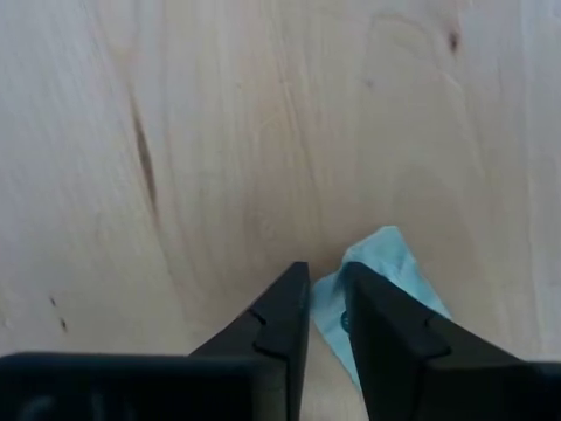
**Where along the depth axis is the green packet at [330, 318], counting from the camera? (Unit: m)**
approx. 0.102 metres

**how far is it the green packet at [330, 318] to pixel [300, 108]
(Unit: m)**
approx. 0.056 metres

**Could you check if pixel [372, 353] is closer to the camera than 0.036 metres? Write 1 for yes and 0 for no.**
0

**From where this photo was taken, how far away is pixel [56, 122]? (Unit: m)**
approx. 0.094 metres

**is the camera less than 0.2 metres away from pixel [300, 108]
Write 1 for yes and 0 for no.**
1

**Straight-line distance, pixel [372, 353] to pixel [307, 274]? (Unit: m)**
approx. 0.026 metres

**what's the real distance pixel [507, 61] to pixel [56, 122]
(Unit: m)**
approx. 0.117 metres

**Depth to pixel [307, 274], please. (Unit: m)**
approx. 0.098 metres

